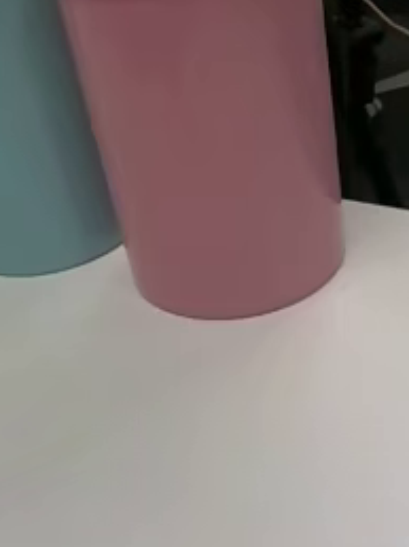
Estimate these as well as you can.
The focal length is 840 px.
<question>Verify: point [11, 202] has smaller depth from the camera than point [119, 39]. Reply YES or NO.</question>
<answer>NO.</answer>
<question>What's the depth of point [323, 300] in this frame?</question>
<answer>Around 53.1 centimeters.</answer>
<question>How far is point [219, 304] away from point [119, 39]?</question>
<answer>Around 17.8 centimeters.</answer>
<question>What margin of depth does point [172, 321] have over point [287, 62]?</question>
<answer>Around 9.4 centimeters.</answer>
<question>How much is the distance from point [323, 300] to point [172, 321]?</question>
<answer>Around 9.5 centimeters.</answer>
